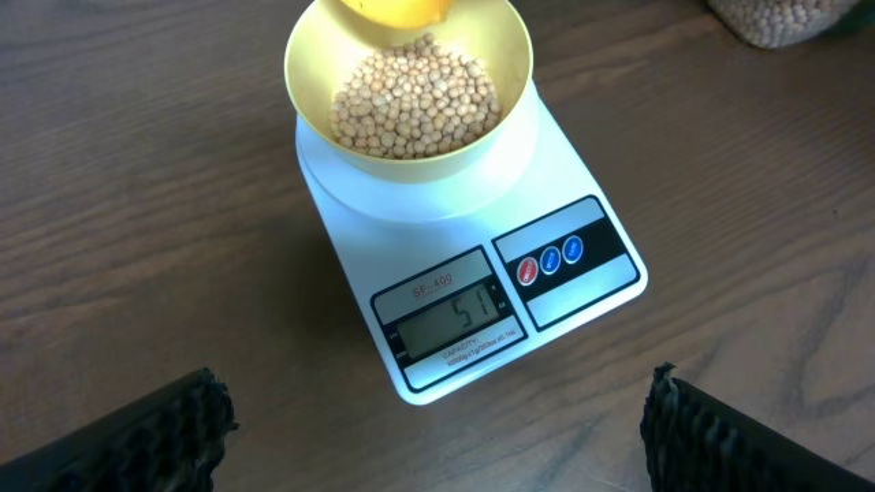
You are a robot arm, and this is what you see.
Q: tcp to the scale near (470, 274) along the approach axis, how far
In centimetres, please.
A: approx. 13.8 cm
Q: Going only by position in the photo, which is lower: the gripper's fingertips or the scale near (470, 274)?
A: the gripper's fingertips
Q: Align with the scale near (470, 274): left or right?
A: right
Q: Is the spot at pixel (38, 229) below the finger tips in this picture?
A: no
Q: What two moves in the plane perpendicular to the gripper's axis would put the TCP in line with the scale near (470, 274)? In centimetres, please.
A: right 1.6 cm; down 4.6 cm
